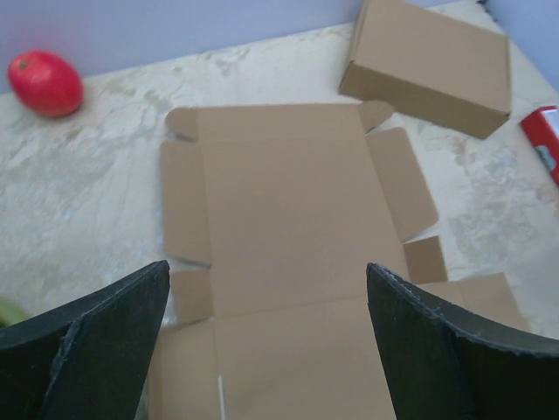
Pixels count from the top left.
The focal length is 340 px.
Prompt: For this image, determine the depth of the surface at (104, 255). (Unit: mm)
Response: Estimated at 400 millimeters.

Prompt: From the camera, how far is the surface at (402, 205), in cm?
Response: The surface at (402, 205) sits about 48.3 centimeters away.

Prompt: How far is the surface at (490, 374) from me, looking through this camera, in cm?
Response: It's about 6.1 centimeters away.

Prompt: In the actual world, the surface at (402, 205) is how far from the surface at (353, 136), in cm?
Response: Approximately 13.1 centimeters.

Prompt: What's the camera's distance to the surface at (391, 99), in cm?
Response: Roughly 54.3 centimeters.

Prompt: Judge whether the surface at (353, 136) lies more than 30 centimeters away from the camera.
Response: yes

